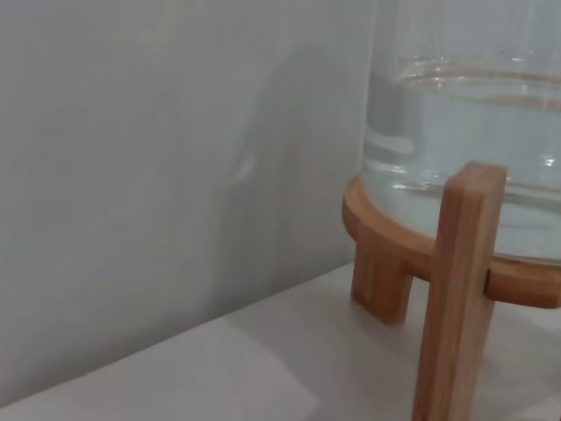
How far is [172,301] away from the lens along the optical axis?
37.8cm

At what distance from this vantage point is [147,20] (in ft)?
1.034

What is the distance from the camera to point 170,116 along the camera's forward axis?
340mm

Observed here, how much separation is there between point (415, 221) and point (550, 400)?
0.141 meters

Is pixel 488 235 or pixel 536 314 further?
pixel 536 314

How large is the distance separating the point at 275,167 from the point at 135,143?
10.0cm

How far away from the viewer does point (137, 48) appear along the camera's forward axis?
316mm

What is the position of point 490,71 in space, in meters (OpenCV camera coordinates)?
(0.089, -0.059, 0.278)

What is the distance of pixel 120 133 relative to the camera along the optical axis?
1.061 feet

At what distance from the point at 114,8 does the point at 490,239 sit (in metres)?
0.195

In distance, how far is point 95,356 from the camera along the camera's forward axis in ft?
1.156

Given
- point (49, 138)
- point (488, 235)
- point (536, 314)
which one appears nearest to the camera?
point (488, 235)

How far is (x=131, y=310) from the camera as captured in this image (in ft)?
1.180

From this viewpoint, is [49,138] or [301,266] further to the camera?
[301,266]

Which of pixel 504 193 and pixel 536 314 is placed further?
pixel 536 314

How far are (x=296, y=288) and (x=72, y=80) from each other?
20.2cm

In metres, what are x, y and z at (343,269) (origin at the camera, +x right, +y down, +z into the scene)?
(0.044, 0.042, 0.461)

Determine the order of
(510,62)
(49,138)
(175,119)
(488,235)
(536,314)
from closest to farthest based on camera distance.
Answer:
(488,235) < (510,62) < (49,138) < (175,119) < (536,314)

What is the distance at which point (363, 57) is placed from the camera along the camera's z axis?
42.6 cm

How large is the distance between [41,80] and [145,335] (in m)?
0.154

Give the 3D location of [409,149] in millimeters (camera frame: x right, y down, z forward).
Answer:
(52, -25, 263)

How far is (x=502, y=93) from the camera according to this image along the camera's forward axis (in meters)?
0.256

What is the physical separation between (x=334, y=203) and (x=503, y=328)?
0.136 metres
